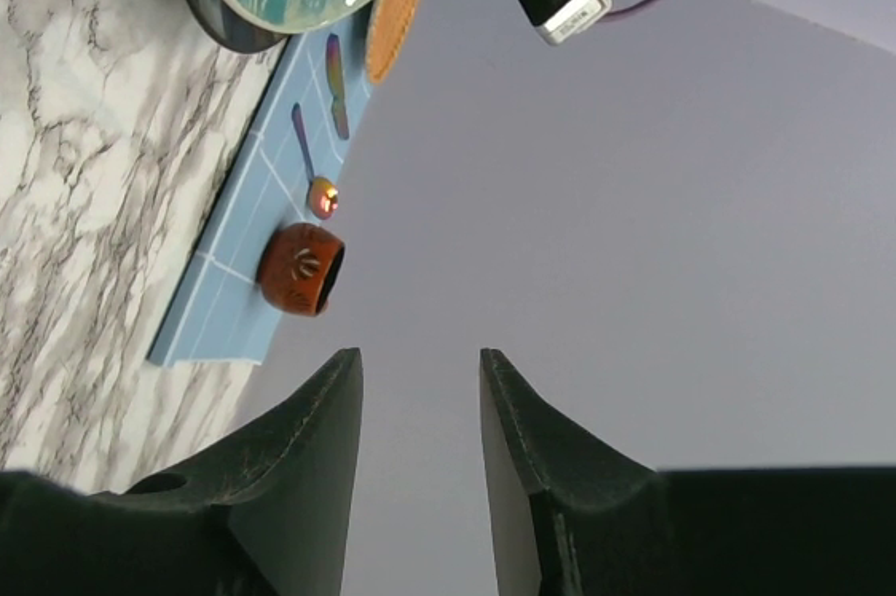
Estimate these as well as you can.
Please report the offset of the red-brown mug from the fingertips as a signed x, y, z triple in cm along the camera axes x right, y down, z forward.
(-11.3, -3.7, 38.1)
